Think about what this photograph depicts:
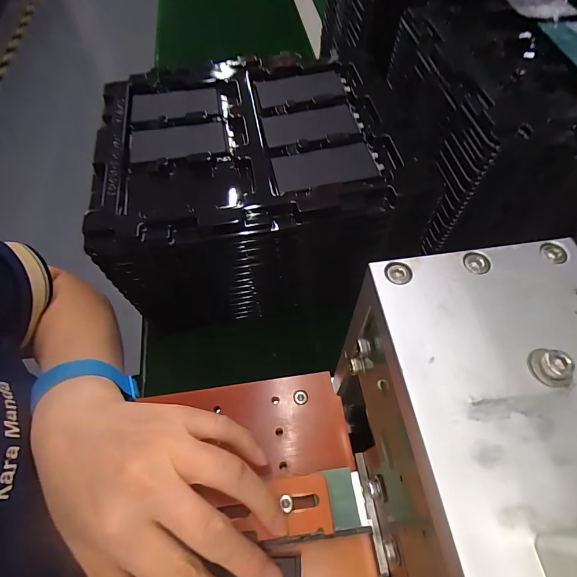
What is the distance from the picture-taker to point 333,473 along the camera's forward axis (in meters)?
0.207

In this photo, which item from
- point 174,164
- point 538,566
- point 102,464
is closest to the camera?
point 538,566

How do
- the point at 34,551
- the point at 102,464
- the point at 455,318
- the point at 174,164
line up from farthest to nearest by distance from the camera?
the point at 174,164 > the point at 34,551 > the point at 102,464 > the point at 455,318

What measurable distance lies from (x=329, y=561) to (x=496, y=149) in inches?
11.59

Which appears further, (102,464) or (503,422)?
(102,464)

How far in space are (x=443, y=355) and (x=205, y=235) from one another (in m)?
0.199

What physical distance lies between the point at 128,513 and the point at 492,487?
0.500ft

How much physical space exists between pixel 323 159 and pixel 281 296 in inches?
5.49

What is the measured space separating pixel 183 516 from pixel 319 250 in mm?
226

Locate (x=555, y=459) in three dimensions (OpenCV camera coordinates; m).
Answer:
(0.073, 0.047, 0.098)

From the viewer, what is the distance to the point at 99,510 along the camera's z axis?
161 millimetres

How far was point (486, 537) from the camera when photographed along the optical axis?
0.090m

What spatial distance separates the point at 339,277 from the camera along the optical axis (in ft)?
1.151

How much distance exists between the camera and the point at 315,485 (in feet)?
0.663

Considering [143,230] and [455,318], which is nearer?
[455,318]

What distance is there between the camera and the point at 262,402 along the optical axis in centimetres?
23.8

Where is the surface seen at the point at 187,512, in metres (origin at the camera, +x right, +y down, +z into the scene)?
(-0.048, 0.106, 0.168)

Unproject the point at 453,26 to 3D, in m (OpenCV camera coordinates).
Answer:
(0.162, -0.257, 0.349)

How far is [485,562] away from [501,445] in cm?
2.9

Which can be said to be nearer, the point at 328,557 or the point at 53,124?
the point at 328,557

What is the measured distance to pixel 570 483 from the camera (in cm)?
9.4

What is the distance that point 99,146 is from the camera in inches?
15.54

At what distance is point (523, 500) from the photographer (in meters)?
0.093
